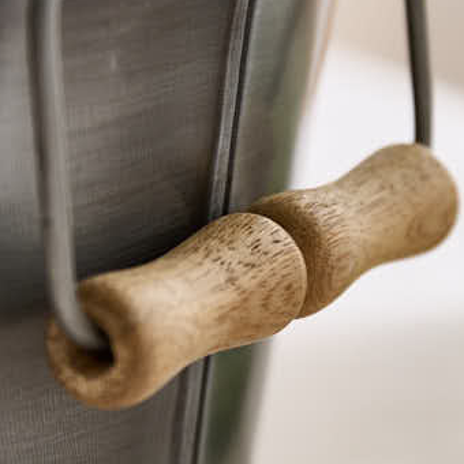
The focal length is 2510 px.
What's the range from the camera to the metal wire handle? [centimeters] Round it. 41cm.
